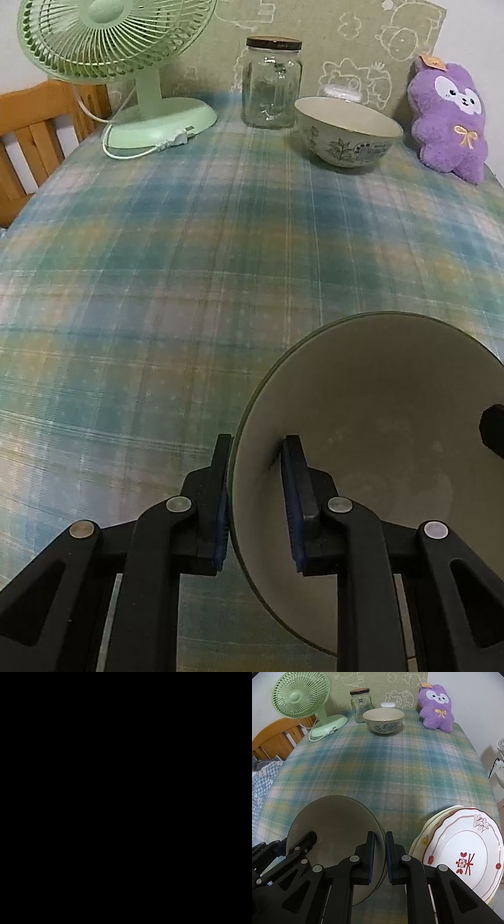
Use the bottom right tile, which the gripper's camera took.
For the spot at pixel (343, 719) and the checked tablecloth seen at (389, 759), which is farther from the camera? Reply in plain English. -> It's the spot at pixel (343, 719).
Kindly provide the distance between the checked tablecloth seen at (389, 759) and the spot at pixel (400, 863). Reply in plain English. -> The distance is about 25.0 cm.
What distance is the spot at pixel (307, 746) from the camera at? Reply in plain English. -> Its depth is about 36.1 cm.
